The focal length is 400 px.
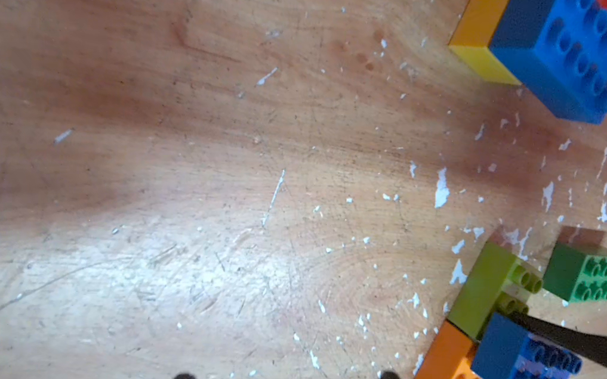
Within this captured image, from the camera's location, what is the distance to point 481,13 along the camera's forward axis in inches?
6.64

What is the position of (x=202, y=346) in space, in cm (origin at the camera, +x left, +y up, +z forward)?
(4.0, -5.8, 16.0)

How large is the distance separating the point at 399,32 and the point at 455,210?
9.5 centimetres

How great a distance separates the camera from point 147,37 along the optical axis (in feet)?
0.381

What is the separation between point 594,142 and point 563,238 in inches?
2.45

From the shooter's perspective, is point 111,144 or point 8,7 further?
point 111,144

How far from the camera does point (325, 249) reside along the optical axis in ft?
0.582

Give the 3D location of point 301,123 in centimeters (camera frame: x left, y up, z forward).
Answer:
(0.1, 2.4, 15.2)

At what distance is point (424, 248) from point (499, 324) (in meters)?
0.058

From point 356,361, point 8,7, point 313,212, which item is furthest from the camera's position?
point 356,361

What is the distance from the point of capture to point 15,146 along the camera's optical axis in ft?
0.354

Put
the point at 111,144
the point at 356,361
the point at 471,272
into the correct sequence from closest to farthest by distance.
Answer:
the point at 111,144 → the point at 356,361 → the point at 471,272

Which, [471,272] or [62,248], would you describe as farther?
[471,272]

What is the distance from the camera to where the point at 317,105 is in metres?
0.153

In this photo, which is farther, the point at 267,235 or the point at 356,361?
the point at 356,361

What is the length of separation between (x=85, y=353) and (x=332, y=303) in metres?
0.103

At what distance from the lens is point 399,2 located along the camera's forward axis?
0.157m

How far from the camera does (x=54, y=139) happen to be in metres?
0.112

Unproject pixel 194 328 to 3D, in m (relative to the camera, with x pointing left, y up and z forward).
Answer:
(0.042, -0.050, 0.156)

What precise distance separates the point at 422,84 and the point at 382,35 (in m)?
0.031

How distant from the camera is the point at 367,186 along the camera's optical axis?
17.9 cm

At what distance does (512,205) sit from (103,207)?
0.217 meters

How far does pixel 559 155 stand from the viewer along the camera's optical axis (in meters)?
0.248
